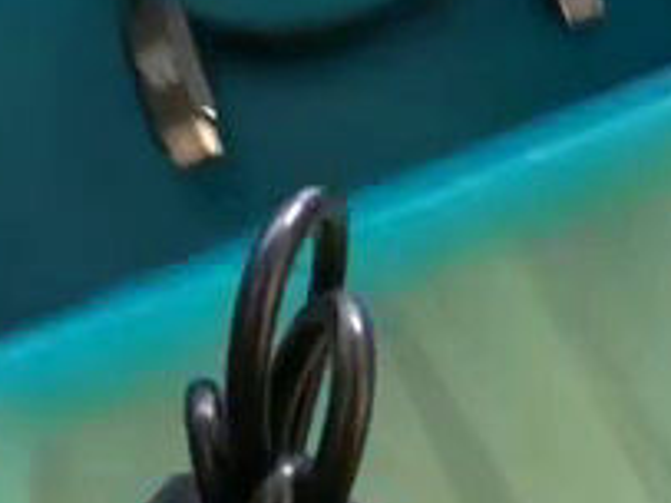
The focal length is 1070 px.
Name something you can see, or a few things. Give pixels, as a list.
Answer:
- coiled black USB cable [285,402]

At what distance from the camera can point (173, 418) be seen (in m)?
0.282

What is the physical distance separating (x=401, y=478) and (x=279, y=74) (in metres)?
0.118

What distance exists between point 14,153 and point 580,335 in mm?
164

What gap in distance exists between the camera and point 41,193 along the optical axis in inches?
11.72

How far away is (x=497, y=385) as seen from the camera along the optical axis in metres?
0.294

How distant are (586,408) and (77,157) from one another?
0.155 m

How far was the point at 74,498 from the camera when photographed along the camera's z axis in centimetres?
27.4

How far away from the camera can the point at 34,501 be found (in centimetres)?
27.3

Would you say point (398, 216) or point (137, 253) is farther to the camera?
point (137, 253)

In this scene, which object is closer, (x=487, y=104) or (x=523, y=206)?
(x=523, y=206)

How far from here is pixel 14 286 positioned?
11.40 inches

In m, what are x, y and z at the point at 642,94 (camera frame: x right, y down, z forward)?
(0.065, -0.033, 0.248)

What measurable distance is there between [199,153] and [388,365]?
76 mm

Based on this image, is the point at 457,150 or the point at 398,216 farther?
the point at 457,150

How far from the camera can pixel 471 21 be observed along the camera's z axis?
0.323m

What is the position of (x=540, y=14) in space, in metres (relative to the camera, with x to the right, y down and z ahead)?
(0.056, -0.067, 0.325)

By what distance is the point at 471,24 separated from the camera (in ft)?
1.059
